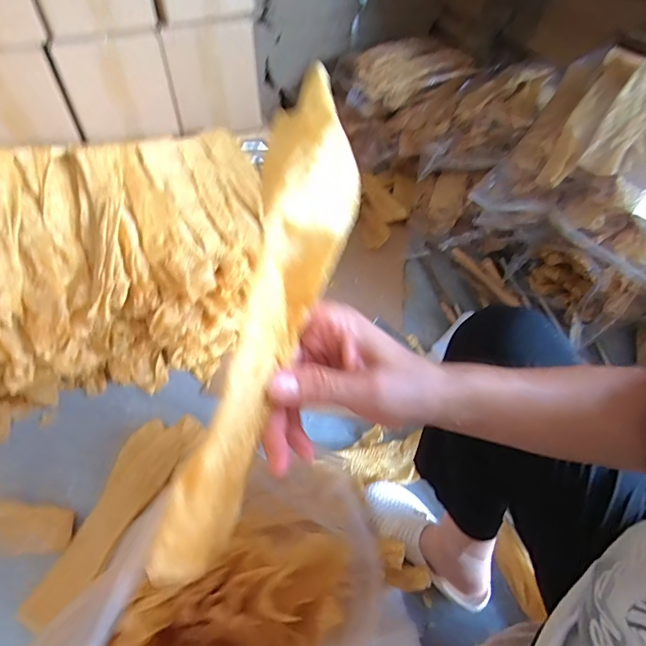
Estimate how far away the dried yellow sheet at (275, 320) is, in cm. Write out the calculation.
Edges: (324, 65), (177, 585)
Physical size ~ 24.1 cm
Size in pixels = sqrt((324 - 177)**2 + (585 - 65)**2) = 540 px
Focal length ~ 430 px
Depth = focal length * physical size / size in pixels = 430 * 24.1 / 540 = 19.2 cm
